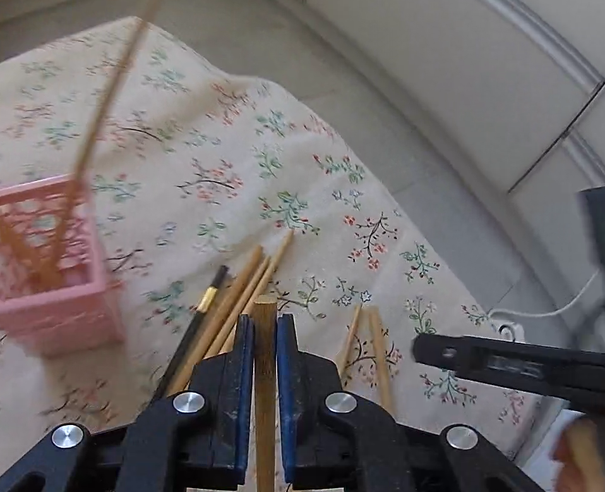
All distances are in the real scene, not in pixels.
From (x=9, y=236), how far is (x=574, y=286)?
2.820 ft

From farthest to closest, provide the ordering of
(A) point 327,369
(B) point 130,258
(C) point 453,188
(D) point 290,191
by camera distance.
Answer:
(C) point 453,188 → (D) point 290,191 → (B) point 130,258 → (A) point 327,369

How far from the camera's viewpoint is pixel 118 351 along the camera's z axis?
0.243m

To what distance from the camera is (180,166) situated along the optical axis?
0.335 meters

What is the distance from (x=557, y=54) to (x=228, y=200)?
596 mm

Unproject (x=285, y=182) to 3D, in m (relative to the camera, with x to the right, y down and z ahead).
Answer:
(-0.015, -0.057, 0.349)

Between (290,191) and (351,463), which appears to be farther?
(290,191)

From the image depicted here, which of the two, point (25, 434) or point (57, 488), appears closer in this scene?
point (57, 488)

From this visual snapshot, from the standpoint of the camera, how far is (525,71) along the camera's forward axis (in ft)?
1.847

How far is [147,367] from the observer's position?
0.244m

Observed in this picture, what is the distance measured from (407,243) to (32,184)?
1.001ft

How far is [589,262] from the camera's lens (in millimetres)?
595

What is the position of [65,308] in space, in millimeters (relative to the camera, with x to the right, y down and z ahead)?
(-119, 33, 170)

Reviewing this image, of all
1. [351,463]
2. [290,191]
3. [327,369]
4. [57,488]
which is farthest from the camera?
[290,191]

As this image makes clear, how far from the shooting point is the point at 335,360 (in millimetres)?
284

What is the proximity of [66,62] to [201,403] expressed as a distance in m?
0.445

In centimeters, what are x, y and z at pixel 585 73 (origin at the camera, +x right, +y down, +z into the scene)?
(47.5, -27.3, 46.7)

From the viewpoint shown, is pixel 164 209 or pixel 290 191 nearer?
pixel 164 209

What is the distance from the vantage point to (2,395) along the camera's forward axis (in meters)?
0.197

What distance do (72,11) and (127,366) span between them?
1.105 metres

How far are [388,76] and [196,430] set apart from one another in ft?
3.111

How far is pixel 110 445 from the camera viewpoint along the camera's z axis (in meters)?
0.065

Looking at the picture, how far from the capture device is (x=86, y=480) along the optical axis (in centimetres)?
5.4
